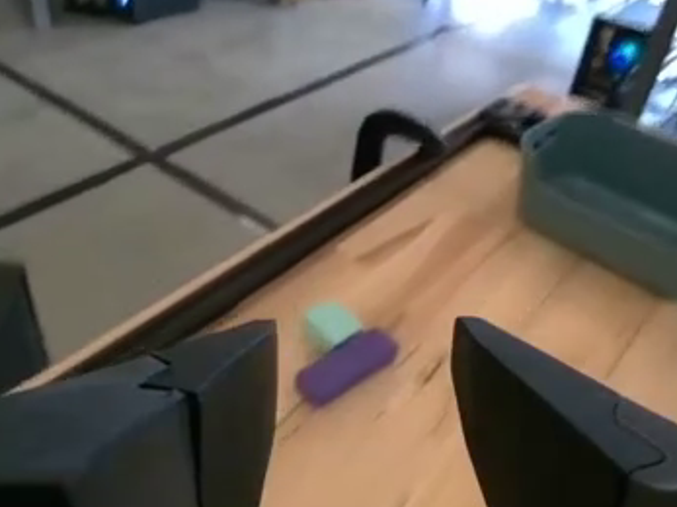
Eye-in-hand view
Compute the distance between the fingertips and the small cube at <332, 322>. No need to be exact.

35 cm.

